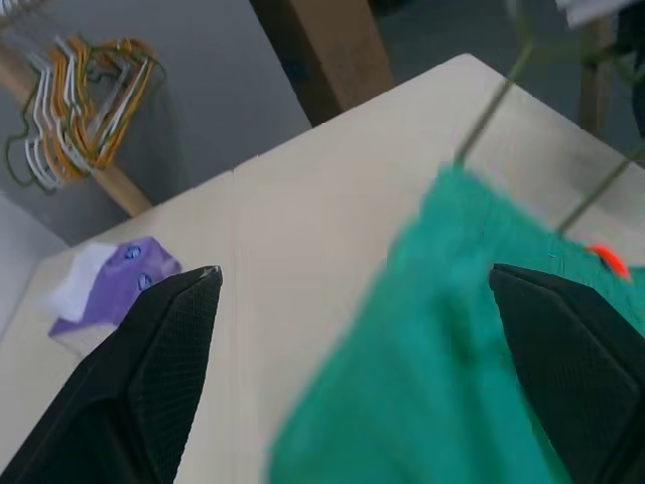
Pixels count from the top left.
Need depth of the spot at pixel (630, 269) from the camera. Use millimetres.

Around 246 mm.

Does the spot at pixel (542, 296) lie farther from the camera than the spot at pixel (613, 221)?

No.

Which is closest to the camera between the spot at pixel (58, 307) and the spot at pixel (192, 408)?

The spot at pixel (192, 408).

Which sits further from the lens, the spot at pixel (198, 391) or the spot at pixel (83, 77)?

The spot at pixel (83, 77).

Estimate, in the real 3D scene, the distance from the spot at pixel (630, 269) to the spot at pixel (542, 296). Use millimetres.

Around 224 mm.

